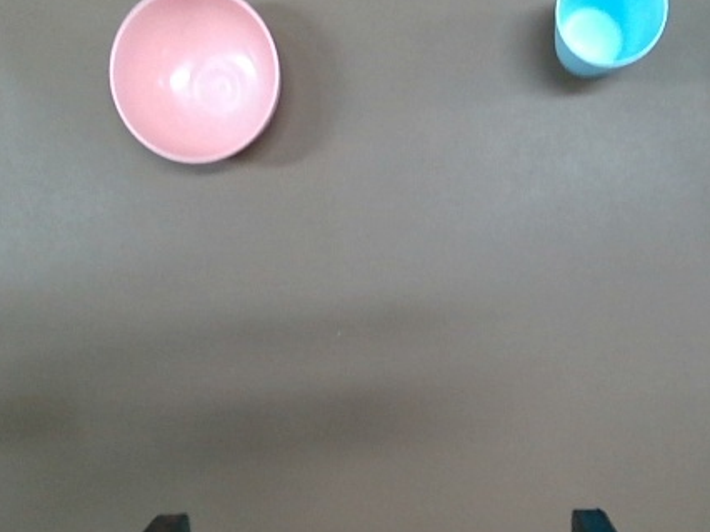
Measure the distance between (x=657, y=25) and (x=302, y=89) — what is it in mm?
279

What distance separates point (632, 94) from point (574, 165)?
0.07 metres

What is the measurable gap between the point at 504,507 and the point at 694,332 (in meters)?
0.22

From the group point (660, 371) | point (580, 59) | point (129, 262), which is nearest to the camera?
point (580, 59)

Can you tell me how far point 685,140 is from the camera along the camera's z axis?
0.49 metres

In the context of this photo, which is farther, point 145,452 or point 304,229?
point 145,452

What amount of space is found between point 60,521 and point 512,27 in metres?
0.59

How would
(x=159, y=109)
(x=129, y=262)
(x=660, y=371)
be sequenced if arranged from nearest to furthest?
(x=660, y=371)
(x=159, y=109)
(x=129, y=262)

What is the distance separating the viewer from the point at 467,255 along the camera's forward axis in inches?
21.00

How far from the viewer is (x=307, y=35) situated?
54.4 cm

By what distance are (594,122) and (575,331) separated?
0.17m

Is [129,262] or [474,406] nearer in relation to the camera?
[474,406]

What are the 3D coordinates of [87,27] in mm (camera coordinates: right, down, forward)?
(-225, -202, 578)

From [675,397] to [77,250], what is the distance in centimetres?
53.1

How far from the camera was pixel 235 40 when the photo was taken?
538 mm

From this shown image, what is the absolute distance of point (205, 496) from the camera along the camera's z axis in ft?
1.94

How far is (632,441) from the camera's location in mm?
520

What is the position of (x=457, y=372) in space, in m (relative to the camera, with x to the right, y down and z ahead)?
(0.088, 0.091, 0.542)

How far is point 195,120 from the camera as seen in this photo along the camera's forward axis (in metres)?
0.55

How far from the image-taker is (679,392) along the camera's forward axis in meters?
0.51

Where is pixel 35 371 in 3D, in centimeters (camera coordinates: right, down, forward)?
(-28.5, 9.5, 61.0)

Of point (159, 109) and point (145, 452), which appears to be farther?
point (145, 452)

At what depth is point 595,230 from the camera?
0.51 metres
